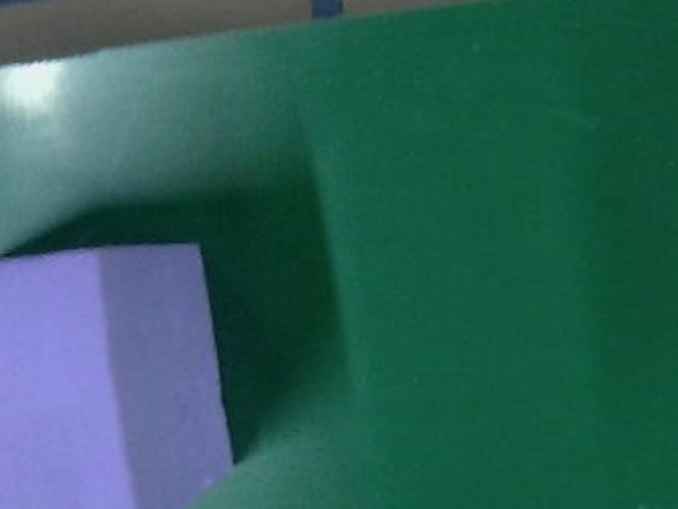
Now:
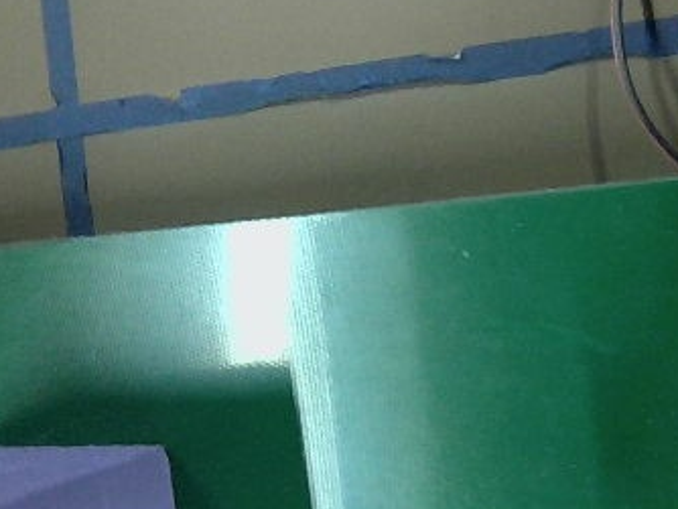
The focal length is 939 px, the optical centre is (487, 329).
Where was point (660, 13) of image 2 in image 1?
out of view
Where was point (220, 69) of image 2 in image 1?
out of view
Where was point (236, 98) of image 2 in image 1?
out of view
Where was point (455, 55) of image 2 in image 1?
out of view
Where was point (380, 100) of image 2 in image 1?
out of view
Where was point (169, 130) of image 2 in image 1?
out of view
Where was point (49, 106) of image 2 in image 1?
out of view
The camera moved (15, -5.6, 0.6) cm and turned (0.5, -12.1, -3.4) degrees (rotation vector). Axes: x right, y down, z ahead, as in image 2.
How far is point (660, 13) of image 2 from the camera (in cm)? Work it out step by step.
Match in image 1: out of view, so can't triangulate
Depth ≈ 24.5 cm
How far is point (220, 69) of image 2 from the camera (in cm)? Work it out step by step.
Match in image 1: out of view, so can't triangulate
Depth ≈ 28.0 cm
